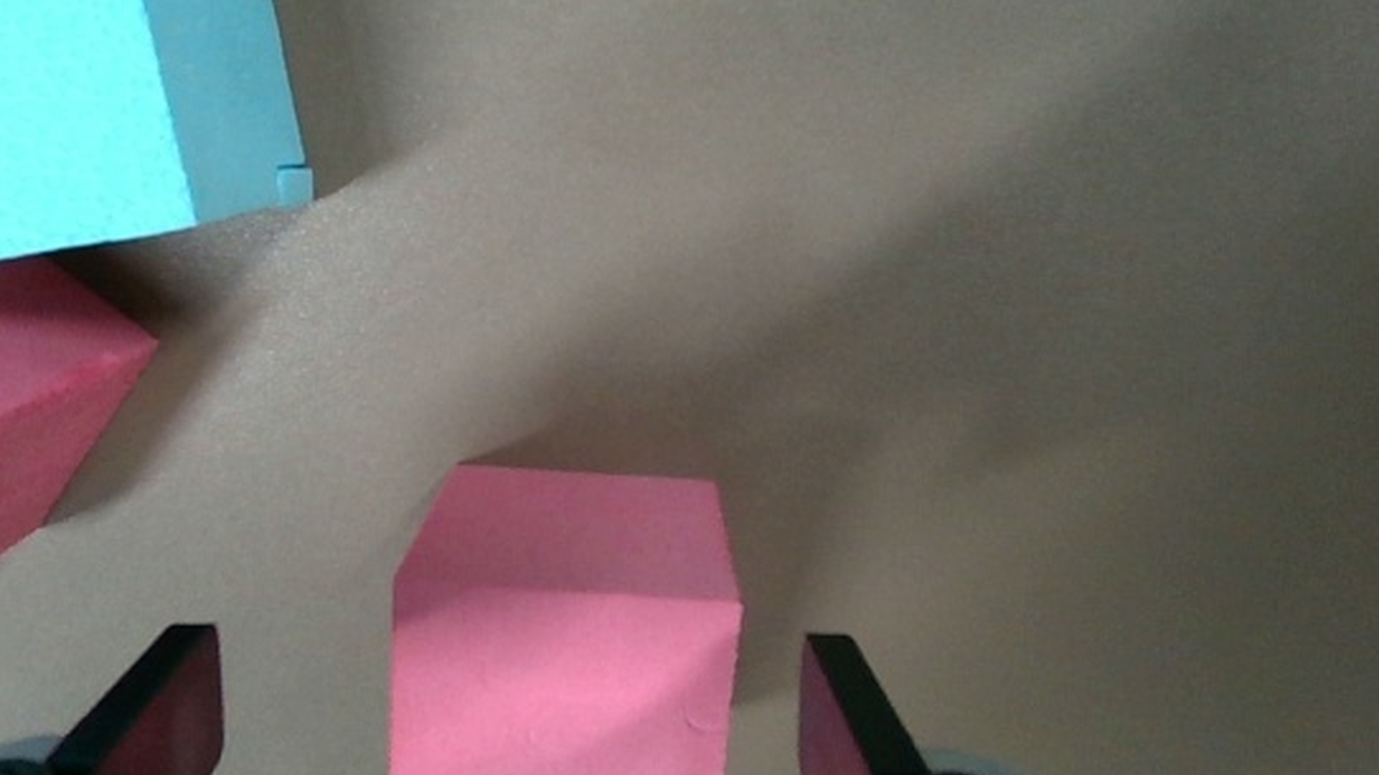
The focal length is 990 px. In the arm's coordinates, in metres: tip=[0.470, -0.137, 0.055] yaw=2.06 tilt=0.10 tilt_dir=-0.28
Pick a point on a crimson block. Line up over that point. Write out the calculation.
Crimson block: pixel (562, 707)
Going straight down, the gripper lands at: (516, 669)
Gap right in the picture ~ 0.007 m
Gap up in the picture ~ -0.007 m
Picture right, in the arm's axes = (cos(yaw), sin(yaw)) = (cos(2.06), sin(2.06)) = (-0.470, 0.883)
Picture up, in the arm's axes = (-sin(yaw), cos(yaw)) = (-0.883, -0.470)
Move = gap right * picture right + gap up * picture up = 0.007 * (-0.470, 0.883) + (-0.007) * (-0.883, -0.470) = (0.003, 0.009) m
Target = tip + move = (0.470, -0.137) + (0.003, 0.009) = (0.473, -0.128) m
Length of the move = sqrt(0.003**2 + 0.009**2) = 0.009 m
Lined up before the move (within 0.02 m)? 0.009 < 0.02, so yes
